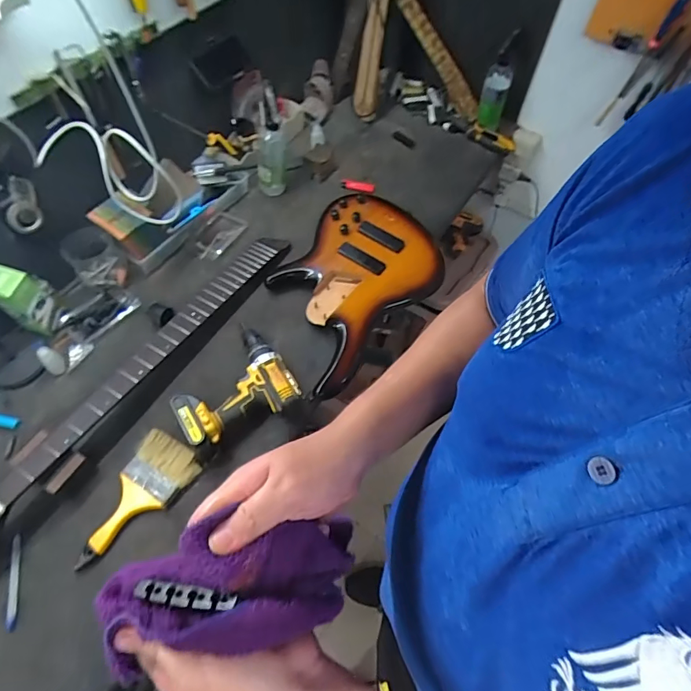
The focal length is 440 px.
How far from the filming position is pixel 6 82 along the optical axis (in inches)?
26.26

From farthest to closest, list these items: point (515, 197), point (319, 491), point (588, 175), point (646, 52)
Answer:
point (515, 197)
point (646, 52)
point (319, 491)
point (588, 175)

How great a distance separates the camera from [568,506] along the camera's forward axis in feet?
0.722

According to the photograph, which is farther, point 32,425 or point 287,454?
point 32,425

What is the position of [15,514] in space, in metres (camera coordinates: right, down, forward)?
(-0.514, 0.264, 0.687)

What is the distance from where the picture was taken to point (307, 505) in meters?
0.331

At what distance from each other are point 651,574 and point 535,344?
0.130m

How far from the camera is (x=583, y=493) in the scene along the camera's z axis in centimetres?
21.3

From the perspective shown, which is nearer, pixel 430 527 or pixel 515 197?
pixel 430 527

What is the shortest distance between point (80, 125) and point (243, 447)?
549 mm

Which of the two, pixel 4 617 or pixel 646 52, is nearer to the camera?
pixel 4 617

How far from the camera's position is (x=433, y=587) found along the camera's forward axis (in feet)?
1.112

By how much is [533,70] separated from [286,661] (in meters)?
1.369

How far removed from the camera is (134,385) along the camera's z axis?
2.480ft

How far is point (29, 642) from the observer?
0.609 meters

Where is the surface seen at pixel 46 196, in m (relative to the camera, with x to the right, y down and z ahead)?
(-0.535, -0.267, 0.789)

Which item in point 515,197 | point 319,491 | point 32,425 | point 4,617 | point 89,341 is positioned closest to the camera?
point 319,491

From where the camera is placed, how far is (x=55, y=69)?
706 millimetres

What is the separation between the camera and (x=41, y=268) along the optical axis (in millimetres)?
883

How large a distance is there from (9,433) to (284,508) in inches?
27.34

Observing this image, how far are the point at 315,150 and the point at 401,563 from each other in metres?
1.007

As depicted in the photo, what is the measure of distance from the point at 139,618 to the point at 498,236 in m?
1.540

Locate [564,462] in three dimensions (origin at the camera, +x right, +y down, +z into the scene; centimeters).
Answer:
(11.4, 6.1, 23.0)
